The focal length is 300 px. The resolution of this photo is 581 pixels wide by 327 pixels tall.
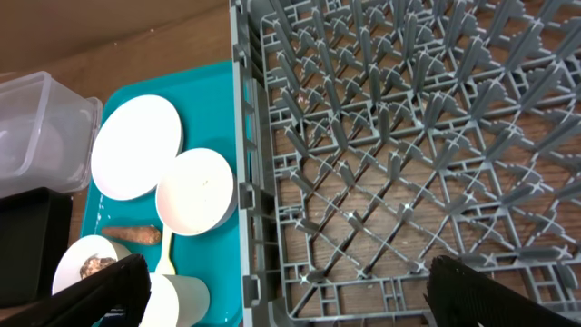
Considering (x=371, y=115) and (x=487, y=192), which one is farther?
(x=371, y=115)

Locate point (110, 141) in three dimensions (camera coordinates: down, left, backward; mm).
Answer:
(-37, 321, -528)

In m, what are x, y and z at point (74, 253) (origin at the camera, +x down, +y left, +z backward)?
(0.136, 0.316, -0.432)

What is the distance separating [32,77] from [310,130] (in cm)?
48.8

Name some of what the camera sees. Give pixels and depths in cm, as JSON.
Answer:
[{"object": "rack", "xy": [409, 136], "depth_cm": 37.7}, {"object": "teal tray", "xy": [204, 91], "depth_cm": 50.8}]

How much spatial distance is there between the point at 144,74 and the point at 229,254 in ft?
1.30

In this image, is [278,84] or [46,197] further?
[46,197]

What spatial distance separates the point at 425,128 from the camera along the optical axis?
0.36 meters

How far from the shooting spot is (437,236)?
1.010 feet

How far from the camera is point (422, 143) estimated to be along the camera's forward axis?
0.37m

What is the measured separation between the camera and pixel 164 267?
41.4cm

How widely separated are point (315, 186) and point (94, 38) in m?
0.59

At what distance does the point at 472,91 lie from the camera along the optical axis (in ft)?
1.20

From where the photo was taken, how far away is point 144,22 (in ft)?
1.94

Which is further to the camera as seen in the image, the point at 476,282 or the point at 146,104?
the point at 146,104

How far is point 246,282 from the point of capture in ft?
0.94

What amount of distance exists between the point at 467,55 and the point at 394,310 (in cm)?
29.4

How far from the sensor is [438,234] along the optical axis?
0.32 meters
